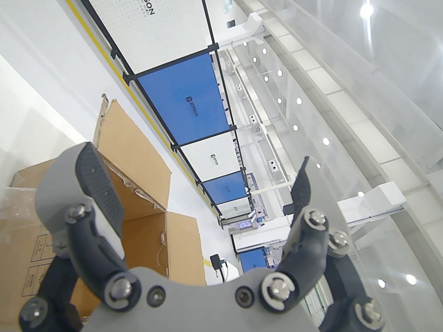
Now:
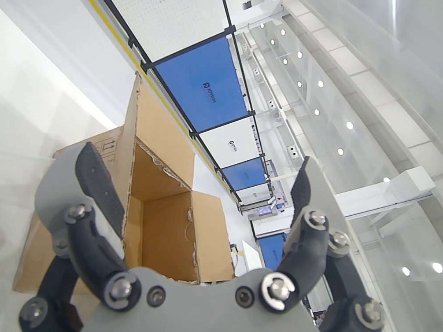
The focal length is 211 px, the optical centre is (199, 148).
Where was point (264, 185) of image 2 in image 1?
[245, 199]
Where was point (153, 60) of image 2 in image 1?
[135, 72]
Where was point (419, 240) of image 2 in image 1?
[392, 253]
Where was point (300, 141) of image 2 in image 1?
[280, 155]
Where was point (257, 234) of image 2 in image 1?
[238, 249]
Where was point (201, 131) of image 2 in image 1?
[183, 144]
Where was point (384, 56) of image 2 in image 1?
[358, 77]
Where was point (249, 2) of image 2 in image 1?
[232, 21]
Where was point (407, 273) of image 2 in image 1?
[382, 285]
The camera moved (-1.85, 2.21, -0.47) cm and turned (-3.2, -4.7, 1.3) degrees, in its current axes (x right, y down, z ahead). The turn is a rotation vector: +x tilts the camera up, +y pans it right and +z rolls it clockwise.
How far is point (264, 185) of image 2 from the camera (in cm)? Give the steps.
In image 1: (245, 199)
Lens distortion: small
Without the rotation = (245, 199) rotated by (3.2, 4.7, -1.3) degrees = (264, 186)
Shift in y = 186 - 185 = 1 px, too small to triangulate
Estimated depth ≈ 518.8 cm
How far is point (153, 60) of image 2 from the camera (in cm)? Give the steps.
In image 1: (135, 72)
Lens distortion: small
Without the rotation = (135, 72) rotated by (3.2, 4.7, -1.3) degrees = (150, 62)
Shift in x = 150 - 153 = -3 px, too small to triangulate
Estimated depth ≈ 248.1 cm
